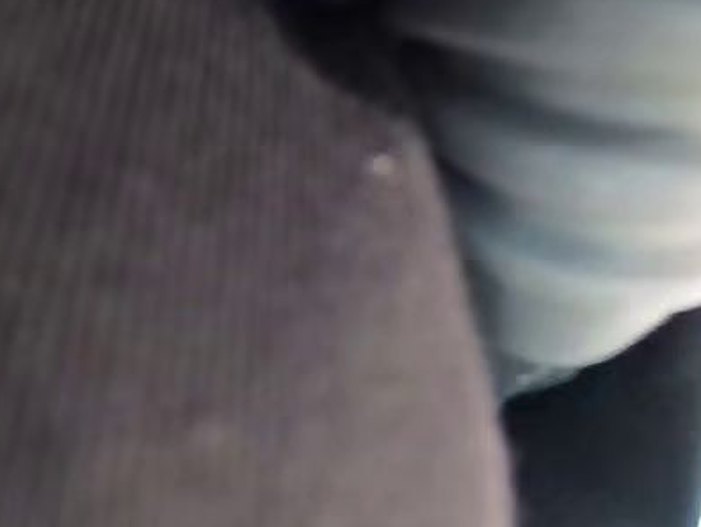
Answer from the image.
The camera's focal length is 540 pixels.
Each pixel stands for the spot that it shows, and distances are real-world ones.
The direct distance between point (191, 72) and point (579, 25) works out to 0.04m.
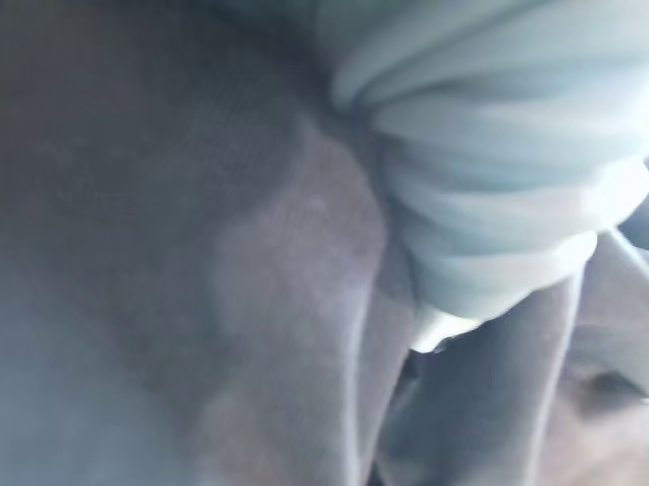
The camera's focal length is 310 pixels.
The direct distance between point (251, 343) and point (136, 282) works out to 0.03m.
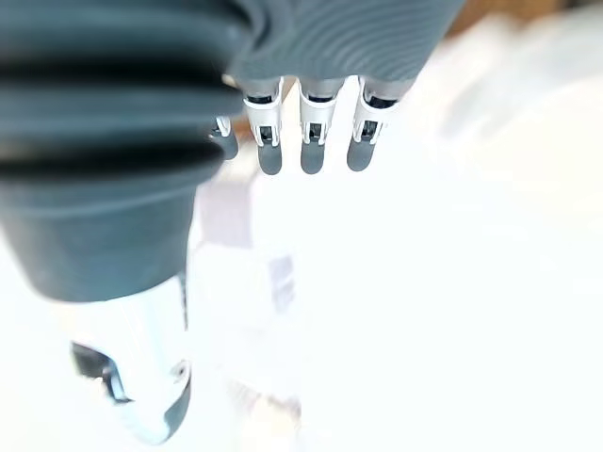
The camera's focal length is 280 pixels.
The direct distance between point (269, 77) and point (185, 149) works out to 0.03m.
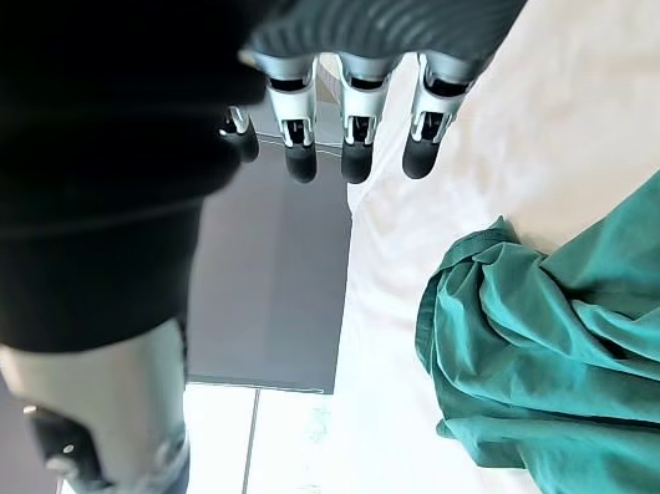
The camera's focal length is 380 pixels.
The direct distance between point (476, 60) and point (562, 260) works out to 0.17m.
